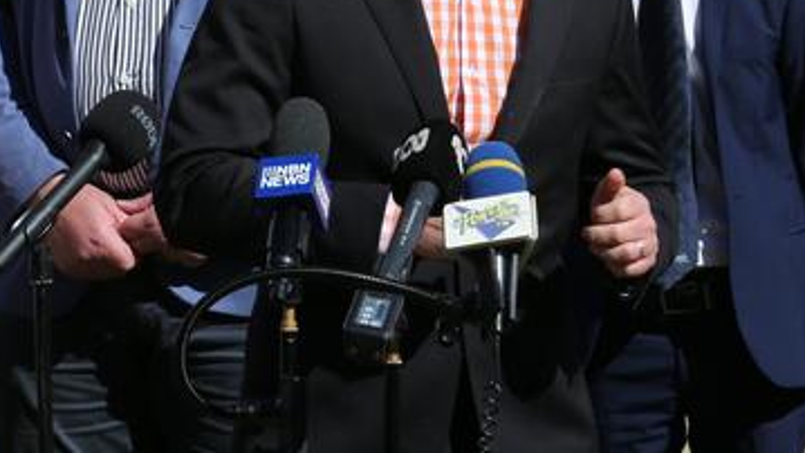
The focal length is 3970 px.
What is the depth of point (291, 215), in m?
4.83
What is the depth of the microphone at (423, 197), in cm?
478.5
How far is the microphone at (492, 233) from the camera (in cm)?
471.5
